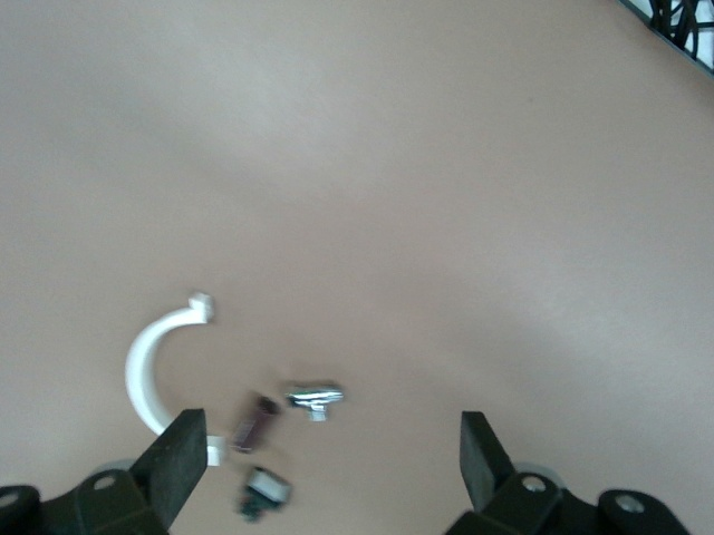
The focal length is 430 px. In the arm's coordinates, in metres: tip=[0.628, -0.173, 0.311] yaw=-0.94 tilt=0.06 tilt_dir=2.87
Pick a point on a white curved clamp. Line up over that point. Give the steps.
White curved clamp: at (147, 404)
Going straight down, the gripper lands at: (365, 291)
Error right in the image ≈ -0.256 m
Error up in the image ≈ -0.128 m
Image right, in the arm's axes = (cos(yaw), sin(yaw)) = (cos(-0.94), sin(-0.94)) = (0.590, -0.808)
Image up, in the arm's axes = (-sin(yaw), cos(yaw)) = (0.808, 0.590)
Move = error right · image right + error up · image up = -0.256 · (0.590, -0.808) + (-0.128) · (0.808, 0.590) = (-0.254, 0.131) m
Target = tip + move = (0.628, -0.173) + (-0.254, 0.131) = (0.374, -0.042) m
Distance to move = √((-0.254)² + 0.131²) = 0.286 m
Lined up before the move (within 0.02 m)? 0.286 ≥ 0.02, so no
